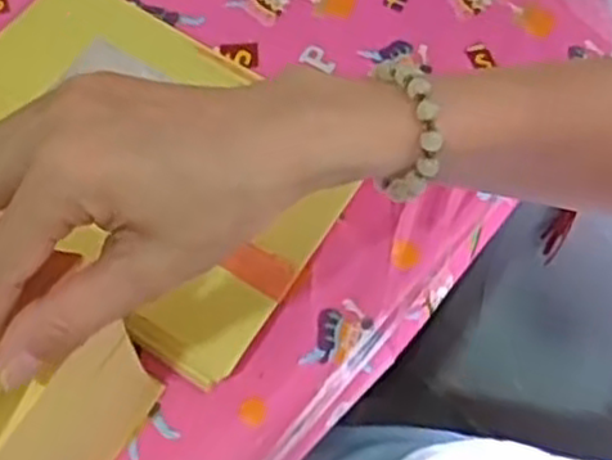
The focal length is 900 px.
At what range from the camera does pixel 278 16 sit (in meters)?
0.569

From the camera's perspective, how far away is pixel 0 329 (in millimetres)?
309

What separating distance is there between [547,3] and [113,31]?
0.928ft

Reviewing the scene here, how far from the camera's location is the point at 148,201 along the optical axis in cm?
29.0

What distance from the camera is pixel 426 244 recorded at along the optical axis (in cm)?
51.3

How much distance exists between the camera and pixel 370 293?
50.0 cm

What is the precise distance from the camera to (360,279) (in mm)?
501

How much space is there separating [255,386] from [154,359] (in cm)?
5.2

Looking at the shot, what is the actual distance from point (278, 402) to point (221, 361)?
0.036 m

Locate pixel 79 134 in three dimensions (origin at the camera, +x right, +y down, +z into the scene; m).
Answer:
(-0.073, -0.031, 0.286)

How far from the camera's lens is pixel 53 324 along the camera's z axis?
30.2 cm

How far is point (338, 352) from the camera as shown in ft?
1.576

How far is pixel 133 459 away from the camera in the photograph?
448 millimetres

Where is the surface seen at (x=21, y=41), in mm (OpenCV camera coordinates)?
(-163, -108, 504)

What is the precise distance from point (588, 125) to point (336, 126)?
112 millimetres

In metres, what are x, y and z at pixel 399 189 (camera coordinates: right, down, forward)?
(0.037, -0.016, 0.358)
